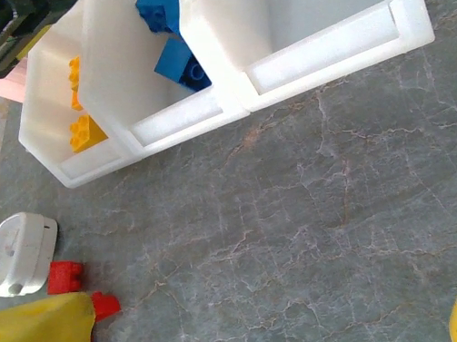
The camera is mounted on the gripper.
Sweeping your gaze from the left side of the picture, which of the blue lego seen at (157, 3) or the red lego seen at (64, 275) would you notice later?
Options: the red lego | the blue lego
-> the blue lego
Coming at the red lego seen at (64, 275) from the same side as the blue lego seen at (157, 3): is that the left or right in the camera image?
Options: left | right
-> right
